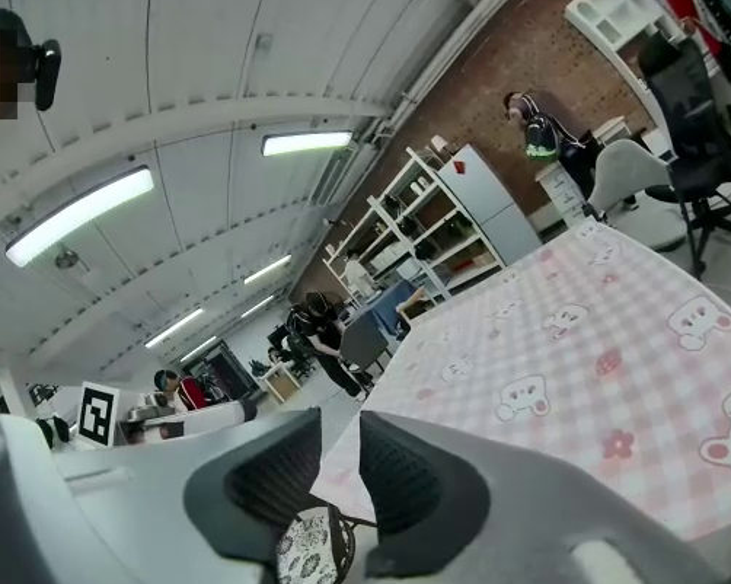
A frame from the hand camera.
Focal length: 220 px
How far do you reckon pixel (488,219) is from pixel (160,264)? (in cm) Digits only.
409
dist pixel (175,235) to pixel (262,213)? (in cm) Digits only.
135
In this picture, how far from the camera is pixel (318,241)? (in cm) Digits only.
511
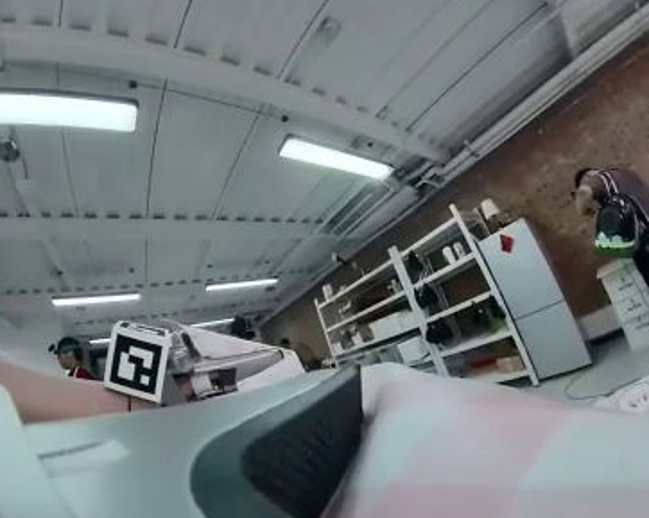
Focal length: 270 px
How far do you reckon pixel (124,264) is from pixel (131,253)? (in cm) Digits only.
33
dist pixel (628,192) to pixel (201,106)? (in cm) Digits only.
304
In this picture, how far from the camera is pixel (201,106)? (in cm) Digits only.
176
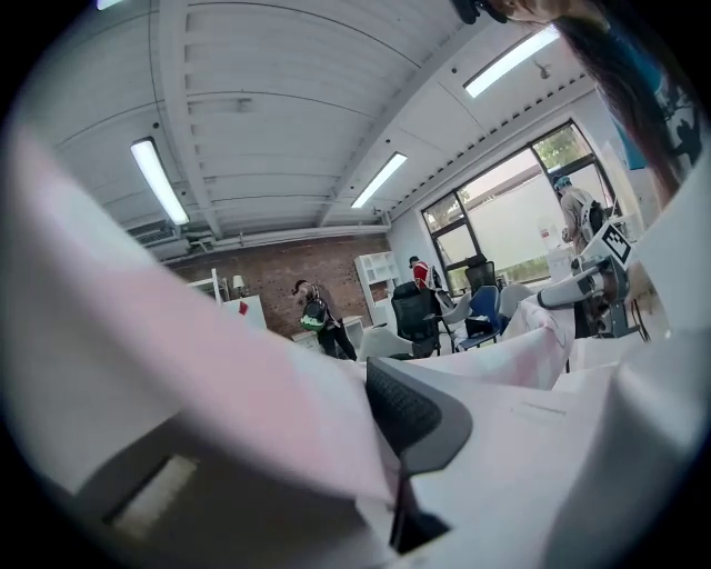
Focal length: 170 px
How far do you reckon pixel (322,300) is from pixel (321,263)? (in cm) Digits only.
133
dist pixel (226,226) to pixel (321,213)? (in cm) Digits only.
172
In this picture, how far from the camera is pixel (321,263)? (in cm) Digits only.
334
